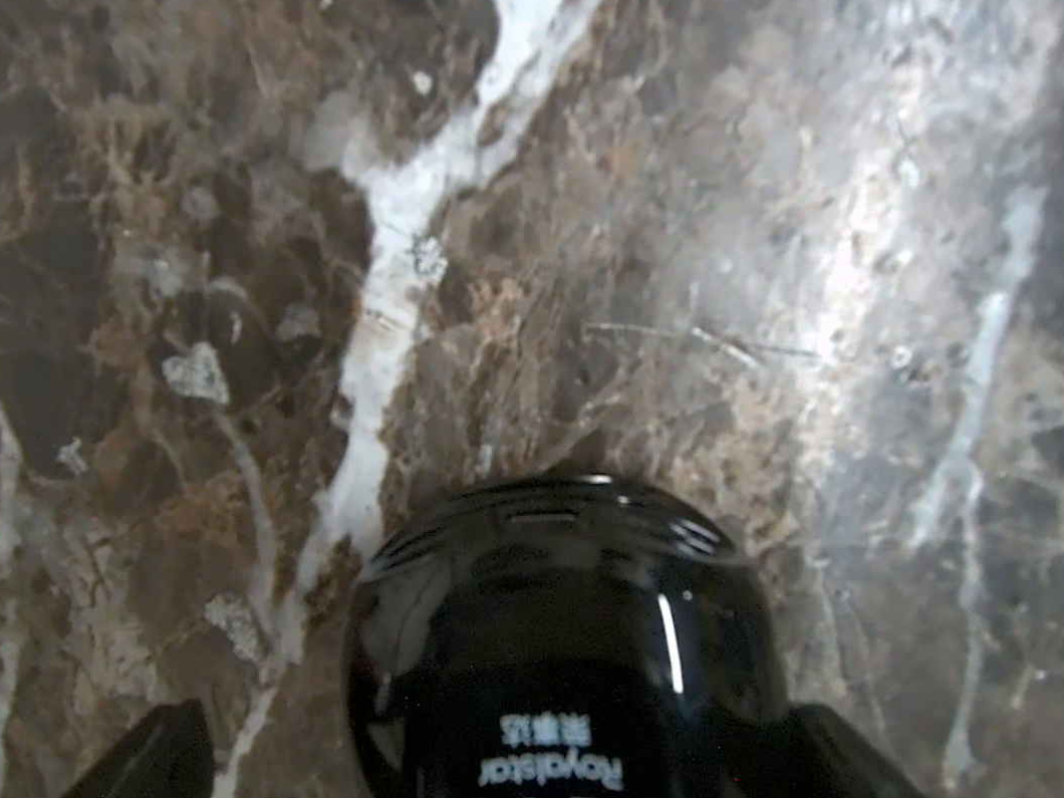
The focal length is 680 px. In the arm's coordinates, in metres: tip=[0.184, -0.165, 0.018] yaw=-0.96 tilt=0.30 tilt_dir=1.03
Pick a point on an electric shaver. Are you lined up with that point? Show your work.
Electric shaver: at (558, 587)
Where the gripper would land: (493, 734)
Gap right in the image ≈ 0.008 m
Gap up in the image ≈ 0.029 m
Image right, in the arm's axes = (cos(yaw), sin(yaw)) = (cos(-0.96), sin(-0.96)) = (0.574, -0.819)
Image up, in the arm's axes = (-sin(yaw), cos(yaw)) = (0.819, 0.574)
Move = gap right · image right + gap up · image up = 0.008 · (0.574, -0.819) + 0.029 · (0.819, 0.574) = (0.028, 0.010) m
New position = tip + move = (0.184, -0.165) + (0.028, 0.010) = (0.212, -0.155) m
Length of the move = √(0.028² + 0.010²) = 0.030 m
Lined up (within 0.02 m)? 0.030 ≥ 0.02, so no
